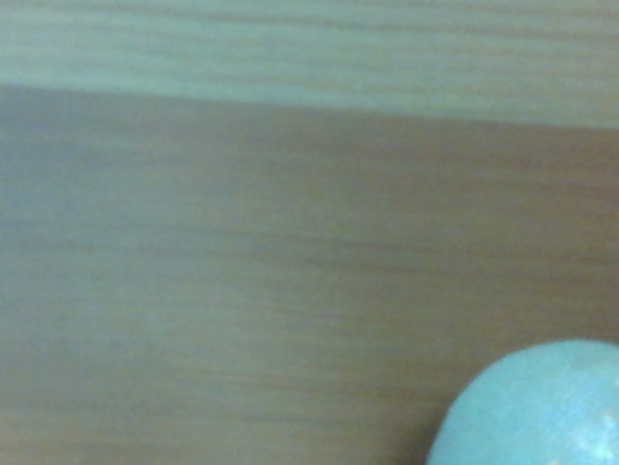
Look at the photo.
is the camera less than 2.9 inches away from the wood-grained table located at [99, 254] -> No
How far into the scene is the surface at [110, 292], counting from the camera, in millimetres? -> Around 180 millimetres
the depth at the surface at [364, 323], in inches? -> Around 7.2 inches
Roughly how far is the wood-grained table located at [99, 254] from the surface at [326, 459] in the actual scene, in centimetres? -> Around 4.1 centimetres
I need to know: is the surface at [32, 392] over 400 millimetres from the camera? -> No
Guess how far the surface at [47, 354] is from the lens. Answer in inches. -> Around 7.1 inches
